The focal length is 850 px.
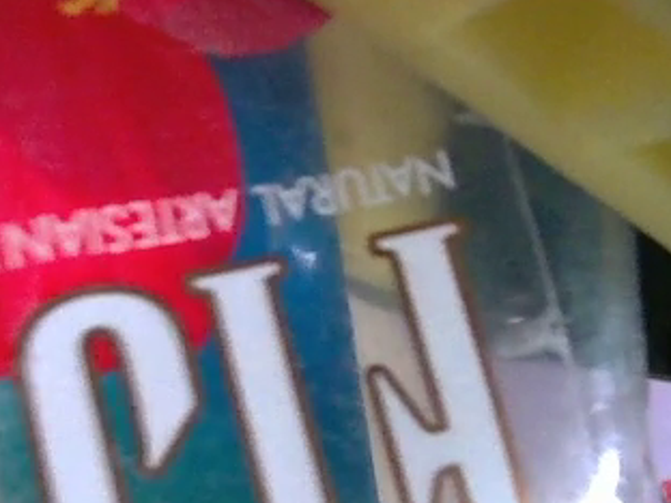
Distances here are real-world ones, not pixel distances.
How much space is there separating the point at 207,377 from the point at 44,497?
0.038ft

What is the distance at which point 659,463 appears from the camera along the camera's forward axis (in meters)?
0.62

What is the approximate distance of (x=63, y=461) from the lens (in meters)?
0.05

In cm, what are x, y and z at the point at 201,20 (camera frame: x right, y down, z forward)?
(-0.7, -1.2, 4.5)

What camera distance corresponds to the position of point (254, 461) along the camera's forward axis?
0.05 metres

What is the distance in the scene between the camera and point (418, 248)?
50 millimetres

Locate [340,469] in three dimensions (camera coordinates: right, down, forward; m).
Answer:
(0.000, 0.013, 0.051)

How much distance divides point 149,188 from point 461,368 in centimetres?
2.0

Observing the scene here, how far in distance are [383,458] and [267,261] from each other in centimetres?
1.5

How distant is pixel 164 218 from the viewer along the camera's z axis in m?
0.04

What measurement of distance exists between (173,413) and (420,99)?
0.02m

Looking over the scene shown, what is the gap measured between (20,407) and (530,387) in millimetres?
29

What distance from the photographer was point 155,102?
44 millimetres

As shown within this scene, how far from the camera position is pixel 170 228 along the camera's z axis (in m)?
0.04

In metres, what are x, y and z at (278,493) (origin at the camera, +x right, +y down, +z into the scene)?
(-0.003, 0.014, 0.050)

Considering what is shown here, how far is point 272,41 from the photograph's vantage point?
47mm

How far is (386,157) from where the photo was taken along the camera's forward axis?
4.9 cm
